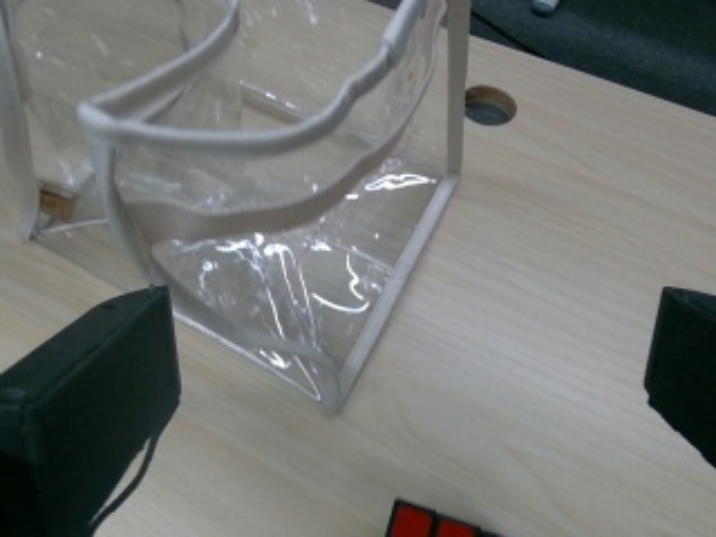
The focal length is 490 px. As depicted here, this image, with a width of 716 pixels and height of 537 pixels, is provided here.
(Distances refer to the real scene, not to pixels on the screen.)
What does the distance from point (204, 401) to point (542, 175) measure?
29.0 cm

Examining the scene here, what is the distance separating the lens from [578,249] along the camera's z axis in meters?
0.338

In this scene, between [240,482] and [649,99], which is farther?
[649,99]

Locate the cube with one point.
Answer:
(437, 522)

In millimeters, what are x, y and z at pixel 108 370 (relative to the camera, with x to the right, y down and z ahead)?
(-34, 14, 67)

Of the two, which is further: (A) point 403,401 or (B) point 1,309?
(B) point 1,309

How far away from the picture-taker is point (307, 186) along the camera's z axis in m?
0.362

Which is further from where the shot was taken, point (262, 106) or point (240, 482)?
point (262, 106)

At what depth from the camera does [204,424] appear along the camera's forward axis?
278mm

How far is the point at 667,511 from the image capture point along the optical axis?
0.256 meters

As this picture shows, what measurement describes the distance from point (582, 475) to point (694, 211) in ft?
0.732

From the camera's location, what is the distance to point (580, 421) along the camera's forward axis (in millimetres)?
279

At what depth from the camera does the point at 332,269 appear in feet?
1.073

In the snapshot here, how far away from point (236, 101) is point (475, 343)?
0.275 meters

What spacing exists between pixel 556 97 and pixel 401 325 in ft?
0.850

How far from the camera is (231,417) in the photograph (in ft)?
0.918

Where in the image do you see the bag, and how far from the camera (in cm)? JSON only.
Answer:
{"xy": [265, 189], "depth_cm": 36.1}

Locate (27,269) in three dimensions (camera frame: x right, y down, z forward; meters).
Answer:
(-0.220, 0.001, 0.327)

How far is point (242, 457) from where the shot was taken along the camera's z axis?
26.9cm
